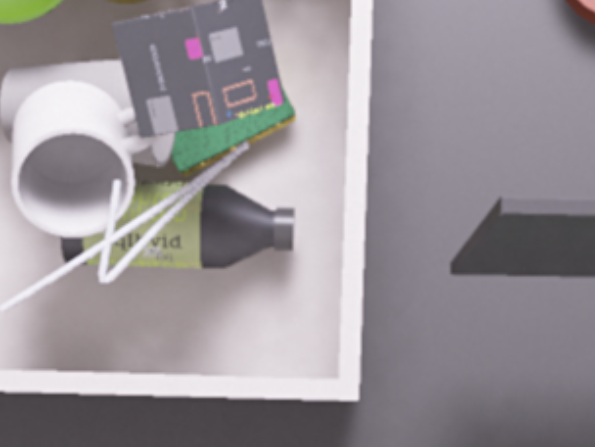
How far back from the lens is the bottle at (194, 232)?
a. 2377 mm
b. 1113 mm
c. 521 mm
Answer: b
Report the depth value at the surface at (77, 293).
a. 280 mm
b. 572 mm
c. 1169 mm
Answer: c
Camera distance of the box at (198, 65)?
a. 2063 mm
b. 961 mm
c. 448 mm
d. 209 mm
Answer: b
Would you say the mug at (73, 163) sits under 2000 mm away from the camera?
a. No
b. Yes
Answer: b
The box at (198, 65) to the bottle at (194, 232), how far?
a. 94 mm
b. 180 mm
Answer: b
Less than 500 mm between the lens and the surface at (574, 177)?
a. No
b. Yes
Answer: a
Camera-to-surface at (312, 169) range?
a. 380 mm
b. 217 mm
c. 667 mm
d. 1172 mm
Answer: d
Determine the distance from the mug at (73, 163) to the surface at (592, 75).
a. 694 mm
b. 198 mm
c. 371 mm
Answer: c
